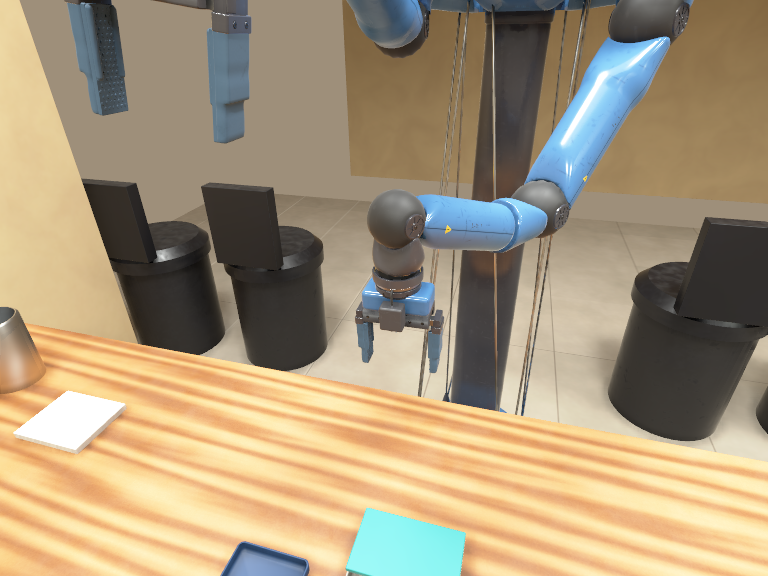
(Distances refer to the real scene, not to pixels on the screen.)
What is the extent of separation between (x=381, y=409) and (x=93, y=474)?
0.561m

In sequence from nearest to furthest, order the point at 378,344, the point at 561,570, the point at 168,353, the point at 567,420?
the point at 561,570, the point at 168,353, the point at 567,420, the point at 378,344

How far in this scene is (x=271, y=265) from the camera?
6.419ft

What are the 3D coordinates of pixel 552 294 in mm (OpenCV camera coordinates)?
(1088, 42, 2932)

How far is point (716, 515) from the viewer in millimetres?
761

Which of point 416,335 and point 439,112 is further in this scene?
point 439,112

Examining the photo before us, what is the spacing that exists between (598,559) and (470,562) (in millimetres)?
198

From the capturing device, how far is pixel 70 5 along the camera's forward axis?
31.5 cm

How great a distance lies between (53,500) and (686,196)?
5.348 m

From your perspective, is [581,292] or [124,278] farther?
[581,292]

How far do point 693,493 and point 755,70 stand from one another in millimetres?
4680

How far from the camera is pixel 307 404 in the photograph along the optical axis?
1000 mm

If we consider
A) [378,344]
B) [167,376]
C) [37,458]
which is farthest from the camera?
[378,344]

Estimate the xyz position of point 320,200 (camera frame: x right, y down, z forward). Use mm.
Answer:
(-648, -893, 4634)

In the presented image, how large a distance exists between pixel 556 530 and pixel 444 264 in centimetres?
265.4

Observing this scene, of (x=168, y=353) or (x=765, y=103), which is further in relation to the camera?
(x=765, y=103)

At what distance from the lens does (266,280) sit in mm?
2022

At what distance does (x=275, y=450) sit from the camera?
2.924 ft

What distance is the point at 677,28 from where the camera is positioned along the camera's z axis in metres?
0.729

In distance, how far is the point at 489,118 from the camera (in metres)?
1.047

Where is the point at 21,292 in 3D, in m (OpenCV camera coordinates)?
(-1.328, 0.016, 1.663)

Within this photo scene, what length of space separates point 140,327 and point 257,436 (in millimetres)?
1704

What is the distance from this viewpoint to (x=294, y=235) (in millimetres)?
2247
